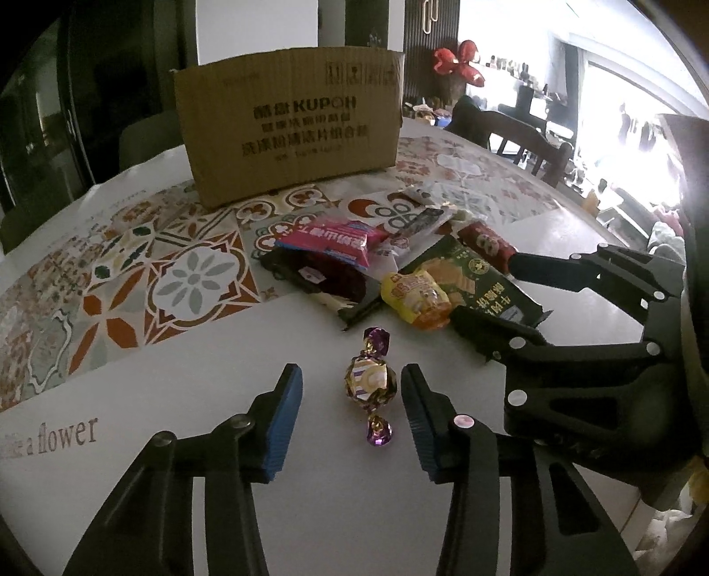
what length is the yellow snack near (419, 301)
4.3cm
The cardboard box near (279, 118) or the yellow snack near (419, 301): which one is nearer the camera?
the yellow snack
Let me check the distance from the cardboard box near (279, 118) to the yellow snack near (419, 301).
20.7cm
